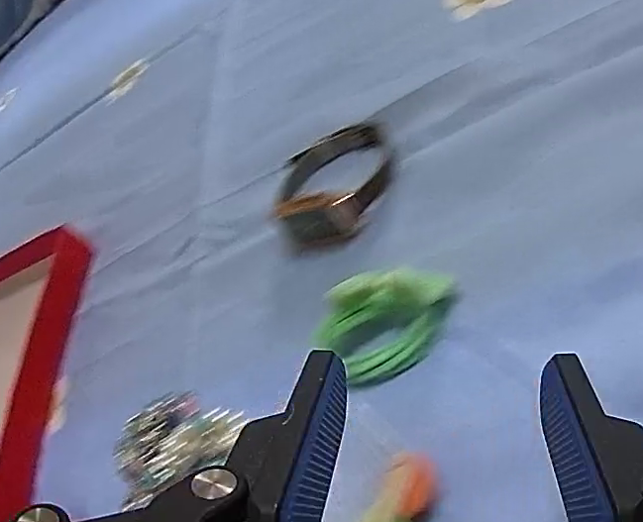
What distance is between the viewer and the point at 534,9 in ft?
0.897

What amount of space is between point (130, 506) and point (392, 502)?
0.425ft

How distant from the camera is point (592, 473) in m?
0.080

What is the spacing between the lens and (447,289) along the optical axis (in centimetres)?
21.2

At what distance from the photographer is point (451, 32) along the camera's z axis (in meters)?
0.299

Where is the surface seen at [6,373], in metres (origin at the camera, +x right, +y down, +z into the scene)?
(-0.220, 0.080, 0.378)

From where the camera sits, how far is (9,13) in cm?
85.8

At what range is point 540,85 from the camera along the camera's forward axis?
0.806ft

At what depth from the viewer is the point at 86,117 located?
52.0cm

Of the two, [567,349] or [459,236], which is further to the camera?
[459,236]

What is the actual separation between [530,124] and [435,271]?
75 mm

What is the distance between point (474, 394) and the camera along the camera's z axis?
7.48 inches

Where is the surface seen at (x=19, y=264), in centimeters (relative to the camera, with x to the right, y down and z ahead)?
(-22.7, 0.7, 41.7)

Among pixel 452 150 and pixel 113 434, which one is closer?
pixel 452 150

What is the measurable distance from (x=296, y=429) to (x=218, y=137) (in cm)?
29.4

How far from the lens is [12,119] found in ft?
2.199

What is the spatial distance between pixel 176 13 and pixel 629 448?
55.6cm

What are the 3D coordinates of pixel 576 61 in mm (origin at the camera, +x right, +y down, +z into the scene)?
(110, -87, 241)

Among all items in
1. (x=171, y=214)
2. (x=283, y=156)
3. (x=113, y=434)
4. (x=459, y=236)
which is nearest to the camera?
(x=459, y=236)

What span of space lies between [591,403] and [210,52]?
0.412 meters

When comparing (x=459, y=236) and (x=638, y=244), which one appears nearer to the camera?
(x=638, y=244)

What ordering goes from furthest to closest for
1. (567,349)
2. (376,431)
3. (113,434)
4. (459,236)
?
(113,434), (459,236), (376,431), (567,349)

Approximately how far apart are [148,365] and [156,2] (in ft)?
1.452
